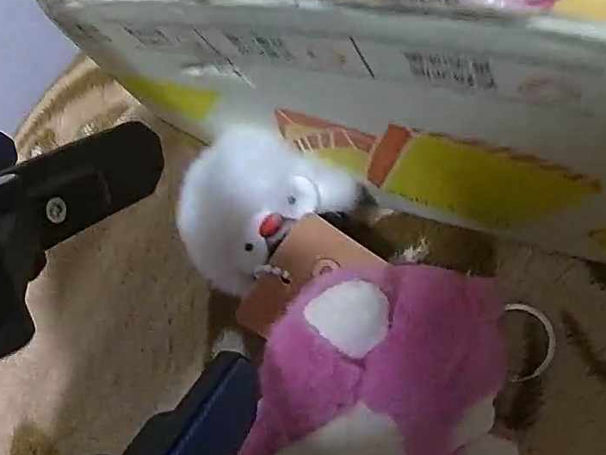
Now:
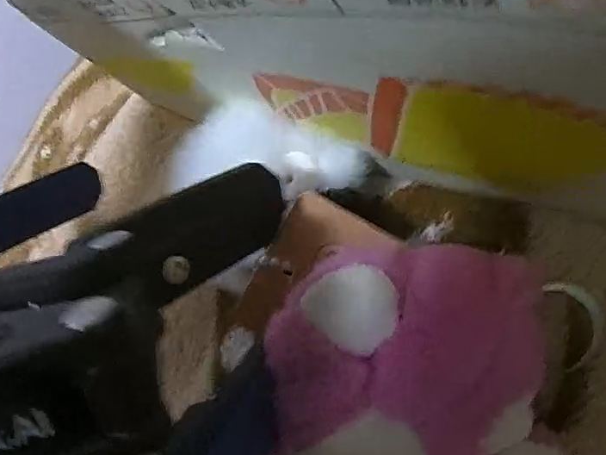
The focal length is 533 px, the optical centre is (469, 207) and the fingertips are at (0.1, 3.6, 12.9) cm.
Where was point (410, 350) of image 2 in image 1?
[396, 354]
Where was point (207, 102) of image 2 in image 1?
[223, 127]
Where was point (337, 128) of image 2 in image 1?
[338, 160]
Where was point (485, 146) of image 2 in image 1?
[464, 186]
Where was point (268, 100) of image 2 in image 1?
[282, 131]
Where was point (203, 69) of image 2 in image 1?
[228, 99]
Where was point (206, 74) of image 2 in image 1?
[229, 104]
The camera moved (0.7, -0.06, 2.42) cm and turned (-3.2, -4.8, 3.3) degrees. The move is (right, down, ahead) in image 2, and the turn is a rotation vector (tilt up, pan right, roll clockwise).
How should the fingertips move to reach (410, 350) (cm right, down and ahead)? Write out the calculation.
Same point in image 1: (396, 354)
Lens distortion: small
With the camera's turn undone = (396, 354) rotated by (3.2, 4.8, -3.3) degrees = (449, 324)
Shift in x = 449 - 410 = 39 px
Pixels from centre = 449 - 469 = -20 px
Depth = (focal length * move right - pixels from centre * move ahead) / shift = (533 * 0.7 - (-20) * 2.42) / 39 = (373.1 - (-48.4)) / 39 = 421.5 / 39 = 10.8 cm
Right of the camera = (x - centre x) * depth / focal length = (410 - 469) * 10.8 / 533 = -1.2 cm
Down from the camera = (y - centre y) * depth / focal length = (350 - 207) * 10.8 / 533 = 2.9 cm
From the fingertips = (right, down, depth) - fingertips = (-1.2, 2.9, 10.8) - (0.1, 3.6, 12.9) = (-1.3, -0.7, -2.1) cm
Between the fingers? maybe
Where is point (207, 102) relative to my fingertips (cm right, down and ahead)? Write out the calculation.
Same point in image 1: (223, 127)
Lens distortion: large, but it mostly cancels out here
With the camera's turn undone = (223, 127) rotated by (3.2, 4.8, -3.3) degrees = (268, 112)
Shift in x = 268 - 207 = 61 px
Pixels from centre = 268 - 469 = -201 px
Depth = (focal length * move right - pixels from centre * move ahead) / shift = (533 * 0.7 - (-201) * 2.42) / 61 = (373.1 - (-486.42)) / 61 = 859.52 / 61 = 14.1 cm
Right of the camera ≈ -7.7 cm
Down from the camera ≈ -3.1 cm
From the fingertips = (right, down, depth) - fingertips = (-7.7, -3.1, 14.1) - (0.1, 3.6, 12.9) = (-7.8, -6.7, 1.2) cm
Between the fingers? no
